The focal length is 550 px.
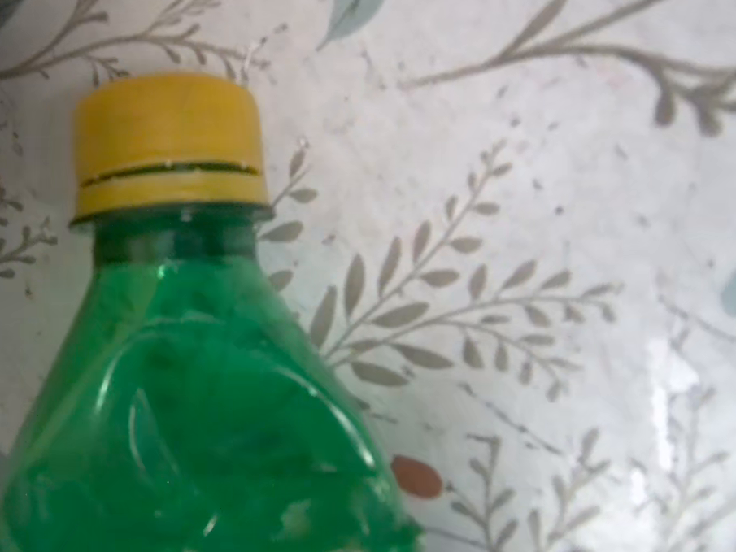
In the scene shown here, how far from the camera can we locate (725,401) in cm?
10.1

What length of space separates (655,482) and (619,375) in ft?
0.055

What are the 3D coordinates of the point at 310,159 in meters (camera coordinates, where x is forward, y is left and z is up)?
(0.099, 0.011, 0.019)

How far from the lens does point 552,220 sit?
9.9 cm

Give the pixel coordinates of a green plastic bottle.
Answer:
(191, 473)

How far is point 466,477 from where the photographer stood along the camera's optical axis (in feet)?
0.336

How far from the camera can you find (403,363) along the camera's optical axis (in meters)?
0.101

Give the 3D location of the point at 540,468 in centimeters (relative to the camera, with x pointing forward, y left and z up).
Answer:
(10.2, -2.6, -3.0)

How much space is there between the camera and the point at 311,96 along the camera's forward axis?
98mm

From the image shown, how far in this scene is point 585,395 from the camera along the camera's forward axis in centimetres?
10.1

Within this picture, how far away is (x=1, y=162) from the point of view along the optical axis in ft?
0.319

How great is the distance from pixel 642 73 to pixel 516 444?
0.187ft

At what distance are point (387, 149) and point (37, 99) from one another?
0.226 ft

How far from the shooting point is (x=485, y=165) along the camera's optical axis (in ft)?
0.324
